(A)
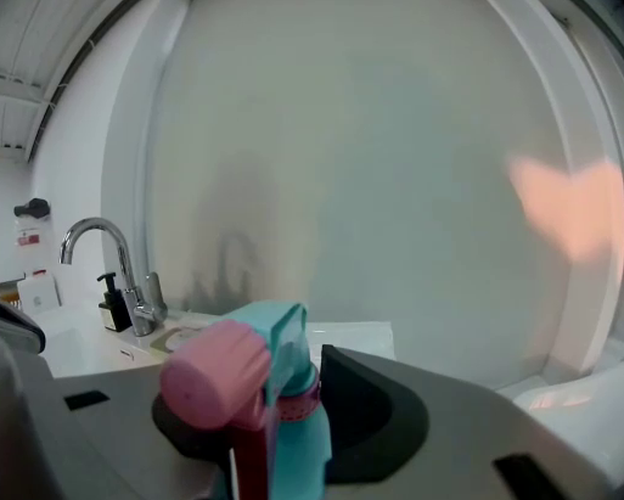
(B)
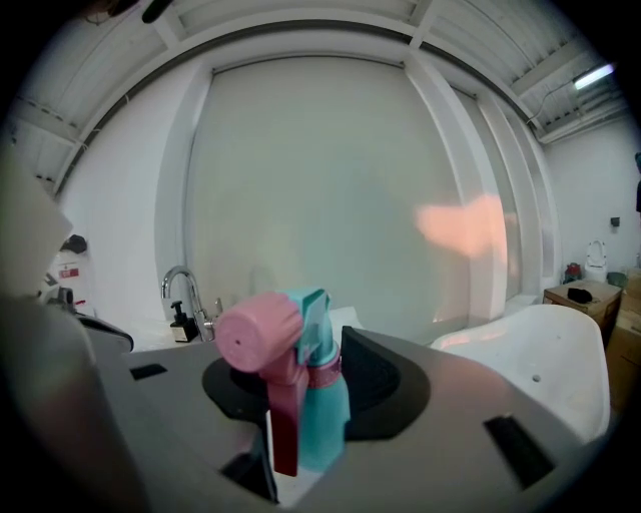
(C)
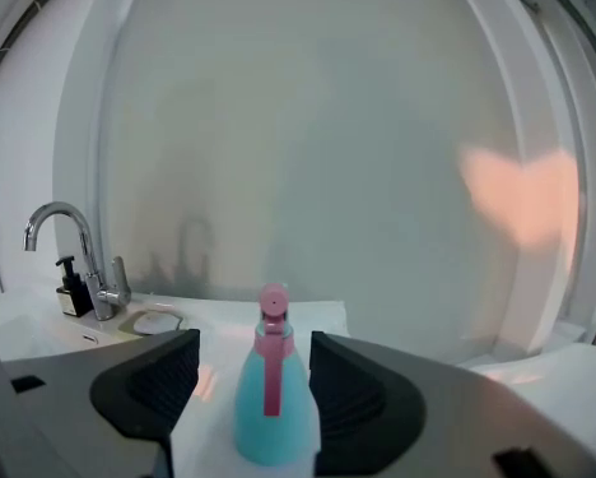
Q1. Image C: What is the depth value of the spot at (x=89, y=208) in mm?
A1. 410 mm

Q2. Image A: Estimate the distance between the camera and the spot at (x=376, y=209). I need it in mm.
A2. 420 mm

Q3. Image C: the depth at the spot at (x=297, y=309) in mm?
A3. 376 mm

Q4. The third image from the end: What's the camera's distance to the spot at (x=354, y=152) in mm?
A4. 416 mm

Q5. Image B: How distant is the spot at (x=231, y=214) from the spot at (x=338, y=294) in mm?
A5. 600 mm

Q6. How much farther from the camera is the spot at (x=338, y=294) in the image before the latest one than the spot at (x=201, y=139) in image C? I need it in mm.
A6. 214 mm

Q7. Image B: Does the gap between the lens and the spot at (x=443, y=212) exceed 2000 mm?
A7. no

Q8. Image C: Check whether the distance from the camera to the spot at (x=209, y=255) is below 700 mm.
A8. yes

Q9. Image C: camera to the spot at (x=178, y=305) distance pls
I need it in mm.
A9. 341 mm

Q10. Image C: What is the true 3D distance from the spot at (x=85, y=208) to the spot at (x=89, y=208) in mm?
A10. 14 mm

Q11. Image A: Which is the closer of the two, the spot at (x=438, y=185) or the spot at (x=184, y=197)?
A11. the spot at (x=438, y=185)

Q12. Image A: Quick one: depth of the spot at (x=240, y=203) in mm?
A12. 456 mm

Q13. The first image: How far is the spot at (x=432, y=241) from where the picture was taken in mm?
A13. 410 mm

